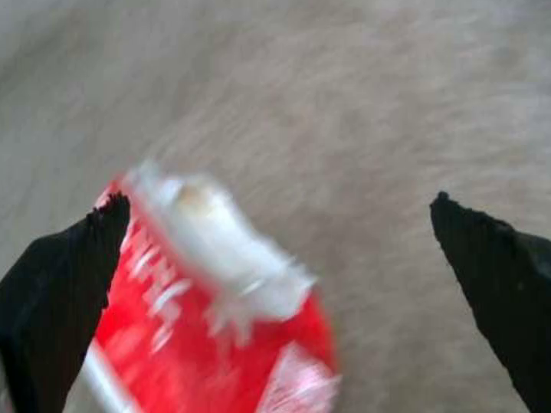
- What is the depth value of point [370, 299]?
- 183 mm
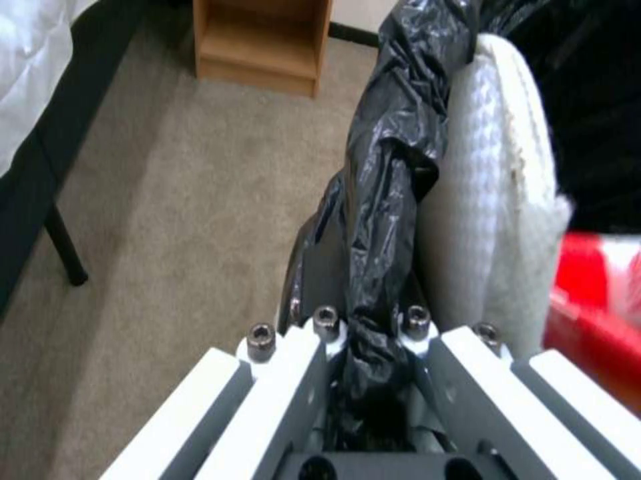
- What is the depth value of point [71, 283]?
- 607 mm
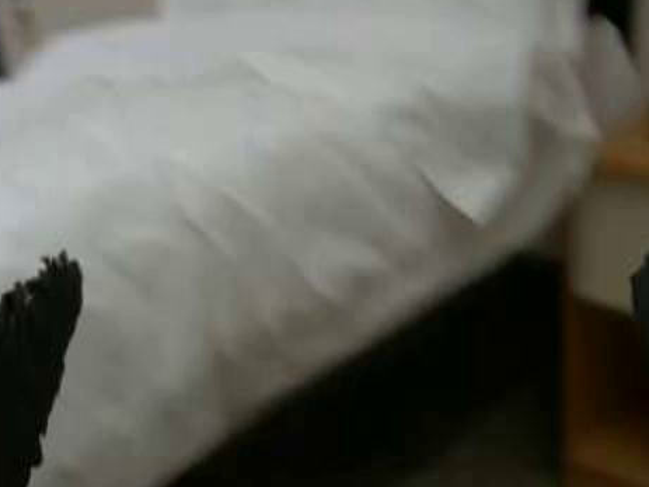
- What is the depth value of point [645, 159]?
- 895 mm
